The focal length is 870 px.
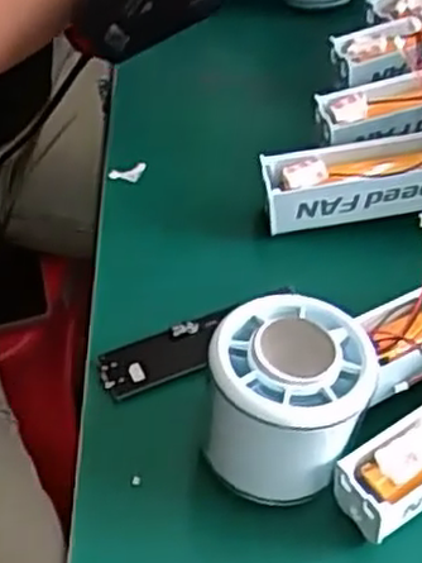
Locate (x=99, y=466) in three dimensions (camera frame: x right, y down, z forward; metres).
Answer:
(-0.044, 0.072, 0.336)

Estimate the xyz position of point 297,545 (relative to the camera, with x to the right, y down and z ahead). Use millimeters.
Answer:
(32, 98, 314)

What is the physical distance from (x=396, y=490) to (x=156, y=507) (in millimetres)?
91

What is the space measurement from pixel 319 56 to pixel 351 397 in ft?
0.85

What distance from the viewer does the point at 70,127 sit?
755 millimetres

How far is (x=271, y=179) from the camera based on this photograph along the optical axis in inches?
16.14

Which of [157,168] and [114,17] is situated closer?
[114,17]

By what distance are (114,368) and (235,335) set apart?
79 mm

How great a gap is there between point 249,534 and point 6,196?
1.667 ft

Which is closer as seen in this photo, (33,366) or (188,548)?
(188,548)

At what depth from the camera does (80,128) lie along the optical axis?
0.76 m

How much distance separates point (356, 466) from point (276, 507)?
38 mm

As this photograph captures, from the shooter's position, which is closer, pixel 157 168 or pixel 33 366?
pixel 157 168

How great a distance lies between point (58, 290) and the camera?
81.1 centimetres

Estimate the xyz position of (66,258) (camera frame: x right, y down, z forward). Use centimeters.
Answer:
(-13.2, -2.0, 81.0)

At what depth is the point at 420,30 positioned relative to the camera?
1.575 feet

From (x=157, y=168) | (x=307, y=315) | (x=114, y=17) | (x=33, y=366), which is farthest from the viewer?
(x=33, y=366)

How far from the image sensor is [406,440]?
30.8 centimetres

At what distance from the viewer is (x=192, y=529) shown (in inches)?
12.69

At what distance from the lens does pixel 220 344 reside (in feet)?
0.99

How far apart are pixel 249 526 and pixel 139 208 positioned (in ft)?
0.61

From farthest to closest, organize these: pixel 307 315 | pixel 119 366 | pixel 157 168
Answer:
pixel 157 168 > pixel 119 366 > pixel 307 315

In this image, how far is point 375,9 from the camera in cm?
50.5
